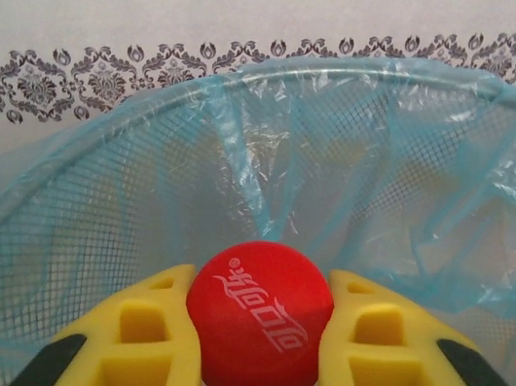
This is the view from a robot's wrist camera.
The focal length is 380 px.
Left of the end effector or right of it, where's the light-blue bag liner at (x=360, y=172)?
right
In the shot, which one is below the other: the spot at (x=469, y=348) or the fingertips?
the spot at (x=469, y=348)
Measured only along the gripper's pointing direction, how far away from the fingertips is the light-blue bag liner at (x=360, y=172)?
approx. 0.106 m
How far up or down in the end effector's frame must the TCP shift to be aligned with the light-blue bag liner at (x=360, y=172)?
down by 0.023 m
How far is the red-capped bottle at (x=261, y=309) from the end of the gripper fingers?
approx. 0.022 m
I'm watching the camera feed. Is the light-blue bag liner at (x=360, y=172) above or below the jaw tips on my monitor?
above
